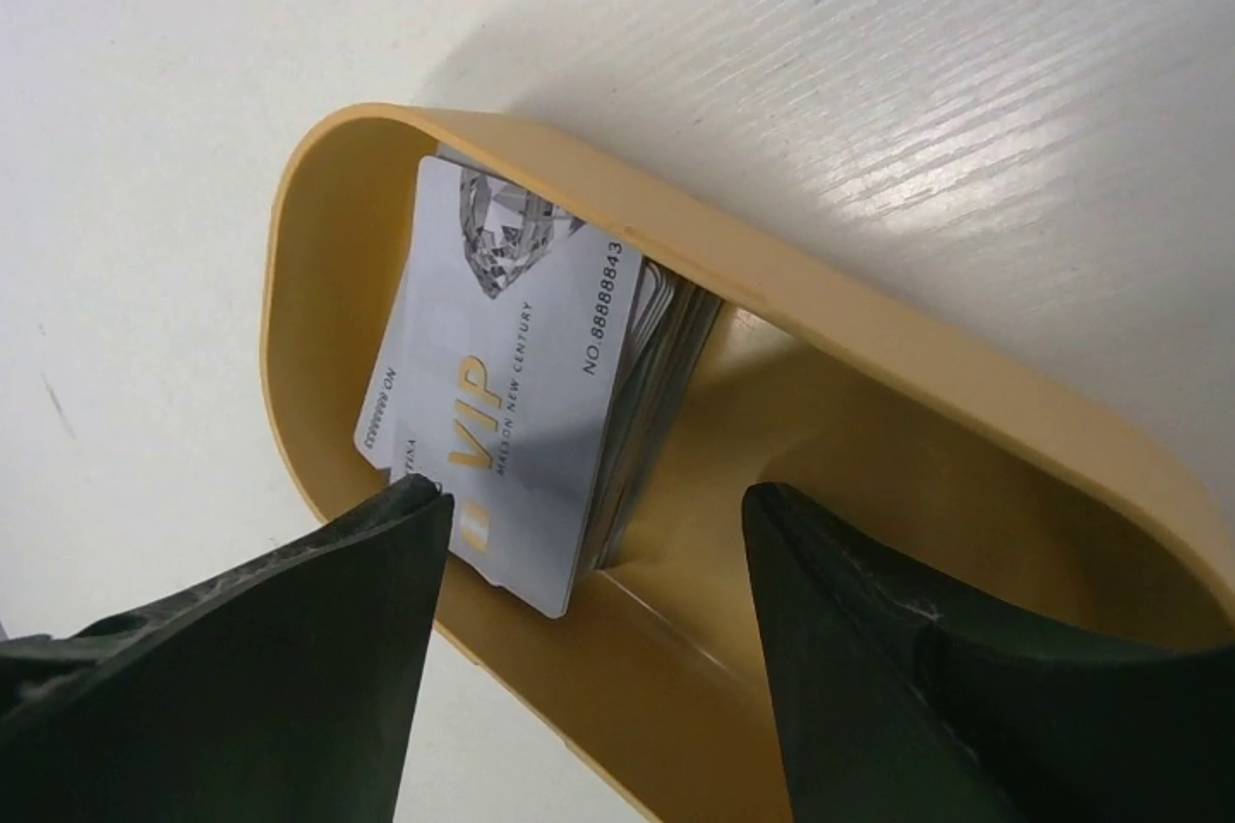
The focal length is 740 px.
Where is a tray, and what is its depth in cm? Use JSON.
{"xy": [856, 403], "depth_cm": 14.0}
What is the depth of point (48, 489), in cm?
39.8
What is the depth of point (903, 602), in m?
0.085
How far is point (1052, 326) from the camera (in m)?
0.120
